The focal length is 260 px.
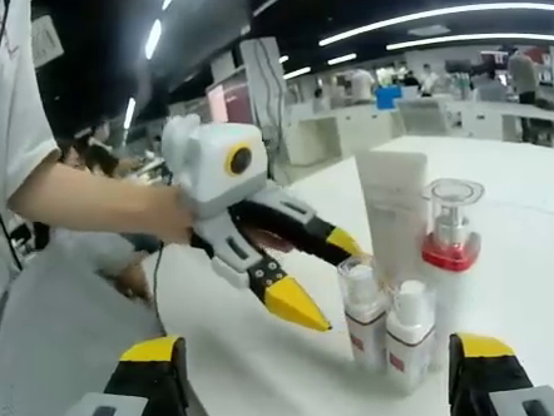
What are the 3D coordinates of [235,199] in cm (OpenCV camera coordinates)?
(-3.6, -0.7, 22.7)

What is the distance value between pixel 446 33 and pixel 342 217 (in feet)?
17.784

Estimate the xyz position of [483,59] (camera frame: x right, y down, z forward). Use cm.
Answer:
(355.5, -282.7, 315.6)

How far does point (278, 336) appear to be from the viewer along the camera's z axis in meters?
0.287

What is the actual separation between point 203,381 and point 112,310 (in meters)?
0.160

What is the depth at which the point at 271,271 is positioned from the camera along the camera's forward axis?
7.34 inches

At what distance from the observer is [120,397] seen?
5.8cm

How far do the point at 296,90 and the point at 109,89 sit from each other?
3.472 metres

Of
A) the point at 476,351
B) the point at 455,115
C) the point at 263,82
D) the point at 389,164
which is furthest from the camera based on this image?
the point at 455,115

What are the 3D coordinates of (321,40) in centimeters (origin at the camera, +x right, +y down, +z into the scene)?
(74.5, -332.4, 445.5)

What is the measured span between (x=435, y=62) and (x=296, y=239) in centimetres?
559.5

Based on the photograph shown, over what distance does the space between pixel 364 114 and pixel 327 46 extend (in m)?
2.869

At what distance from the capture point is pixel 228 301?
0.375 m

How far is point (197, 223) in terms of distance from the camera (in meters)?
0.218

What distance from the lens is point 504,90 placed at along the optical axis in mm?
2440

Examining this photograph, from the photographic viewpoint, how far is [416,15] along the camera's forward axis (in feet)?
10.812

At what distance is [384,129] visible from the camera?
2492 millimetres

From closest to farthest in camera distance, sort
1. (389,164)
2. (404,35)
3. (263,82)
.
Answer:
(389,164), (263,82), (404,35)

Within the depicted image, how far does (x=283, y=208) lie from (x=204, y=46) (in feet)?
2.195

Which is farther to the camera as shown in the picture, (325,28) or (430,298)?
(325,28)

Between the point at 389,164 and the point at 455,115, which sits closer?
the point at 389,164

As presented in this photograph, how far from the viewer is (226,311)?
356mm

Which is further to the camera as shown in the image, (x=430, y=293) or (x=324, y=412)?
(x=324, y=412)
